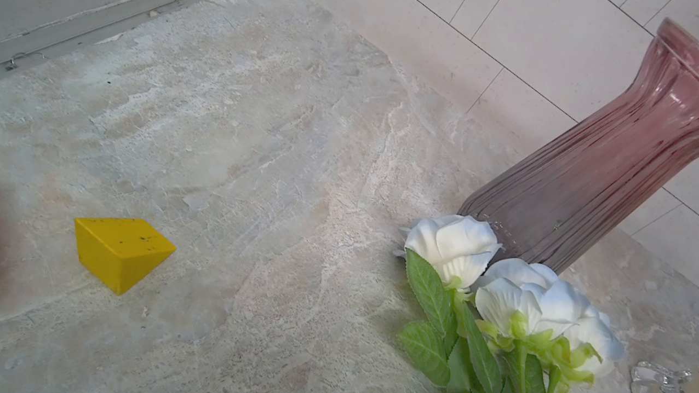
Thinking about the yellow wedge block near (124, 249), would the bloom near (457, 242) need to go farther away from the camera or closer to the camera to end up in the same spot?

closer

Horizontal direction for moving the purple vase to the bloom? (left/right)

left

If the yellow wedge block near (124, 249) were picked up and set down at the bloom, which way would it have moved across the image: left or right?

right

